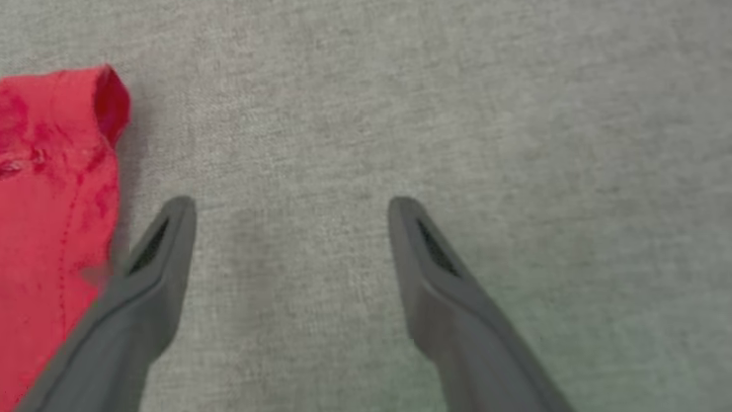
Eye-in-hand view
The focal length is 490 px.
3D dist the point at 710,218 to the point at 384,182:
7.0 centimeters
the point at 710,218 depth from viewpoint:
11.5 centimeters
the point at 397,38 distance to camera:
13.2 centimeters
